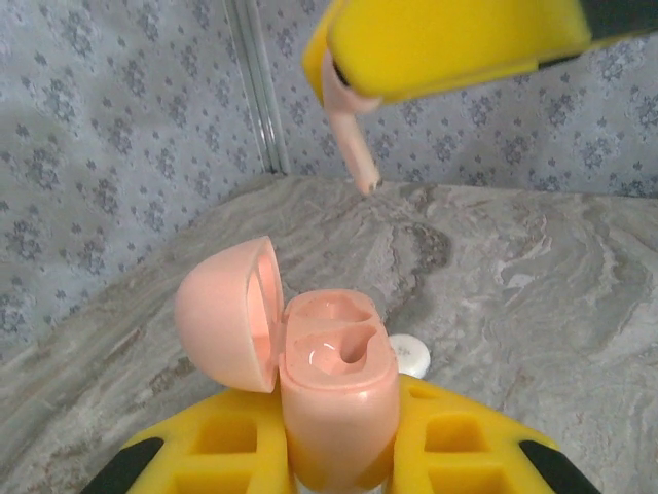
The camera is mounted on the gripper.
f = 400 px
How far is the open charging case at (x=334, y=381) from me, looking through this camera in meters? Answer: approximately 0.06 m
From the camera, how far is the surface at (x=215, y=138) in meters? Answer: approximately 0.73 m
What's the range from the camera to the surface at (x=579, y=189) in meters? Answer: approximately 0.65 m
